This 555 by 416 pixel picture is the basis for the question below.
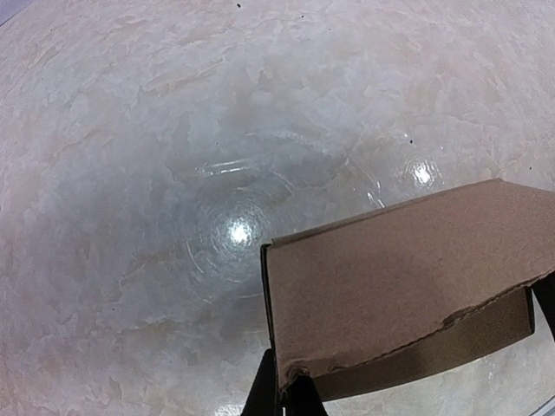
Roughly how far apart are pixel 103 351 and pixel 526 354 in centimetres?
34.4

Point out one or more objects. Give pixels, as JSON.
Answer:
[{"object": "cardboard wall", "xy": [389, 276]}]

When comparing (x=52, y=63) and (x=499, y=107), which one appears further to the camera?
(x=52, y=63)

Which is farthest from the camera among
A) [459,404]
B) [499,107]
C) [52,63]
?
[52,63]

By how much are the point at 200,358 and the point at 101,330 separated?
0.09 m

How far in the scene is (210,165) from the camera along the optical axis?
0.22m

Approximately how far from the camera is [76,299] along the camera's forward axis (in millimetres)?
205

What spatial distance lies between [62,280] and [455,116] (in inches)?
14.21

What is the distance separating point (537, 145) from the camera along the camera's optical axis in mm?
214

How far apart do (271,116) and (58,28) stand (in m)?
0.33

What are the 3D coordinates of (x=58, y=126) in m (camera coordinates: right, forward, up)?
(-0.218, 0.242, 0.082)

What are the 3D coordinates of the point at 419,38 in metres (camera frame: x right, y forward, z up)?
(0.136, 0.243, 0.164)

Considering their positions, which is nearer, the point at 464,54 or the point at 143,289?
the point at 143,289

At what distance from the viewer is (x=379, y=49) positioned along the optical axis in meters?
0.24

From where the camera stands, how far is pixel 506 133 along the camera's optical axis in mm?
218

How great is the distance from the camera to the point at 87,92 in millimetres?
248

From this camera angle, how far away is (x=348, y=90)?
23.1 cm

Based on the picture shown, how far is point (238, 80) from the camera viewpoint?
0.24 m
